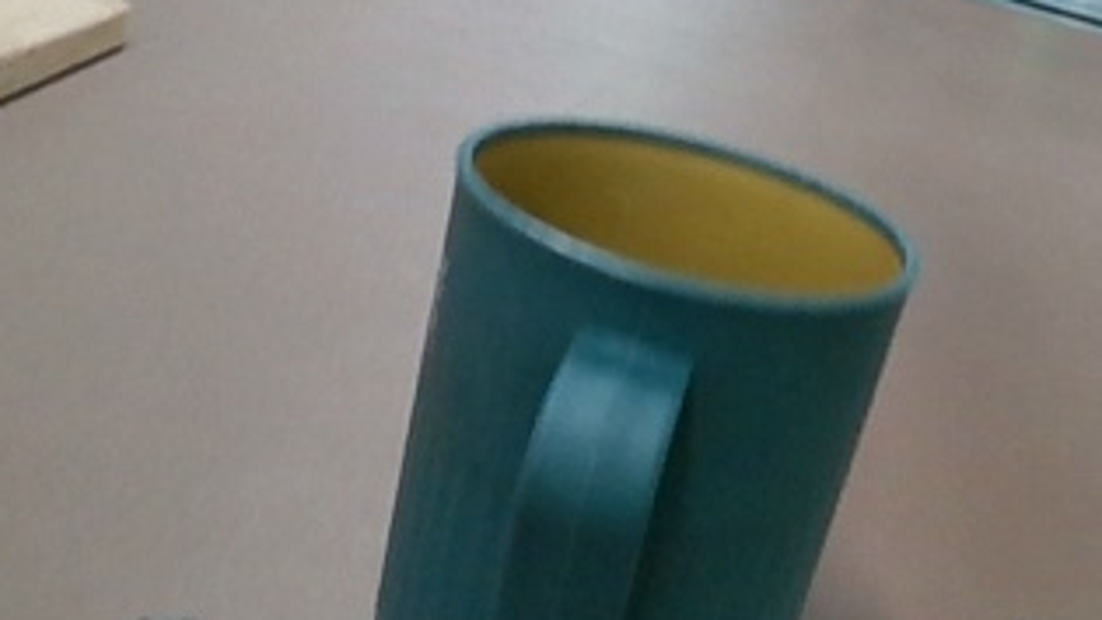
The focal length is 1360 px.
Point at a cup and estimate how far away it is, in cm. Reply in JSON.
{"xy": [662, 310], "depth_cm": 20.1}
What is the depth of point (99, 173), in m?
0.426
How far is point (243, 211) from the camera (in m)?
0.425
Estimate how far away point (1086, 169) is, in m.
0.796
